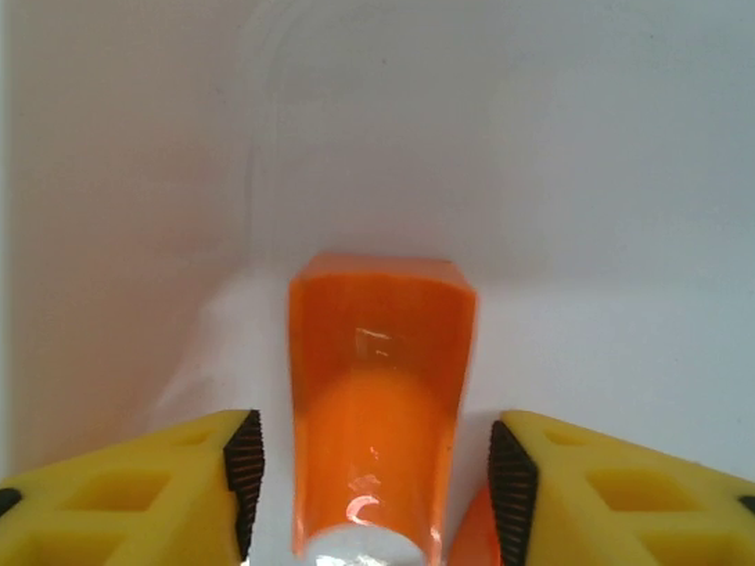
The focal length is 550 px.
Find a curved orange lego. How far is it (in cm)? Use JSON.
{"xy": [380, 327], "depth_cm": 9.7}
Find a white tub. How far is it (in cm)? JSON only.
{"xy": [552, 96], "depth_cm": 12.0}
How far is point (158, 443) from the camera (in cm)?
7.5
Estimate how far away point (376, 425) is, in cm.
10.4
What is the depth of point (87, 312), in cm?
12.6
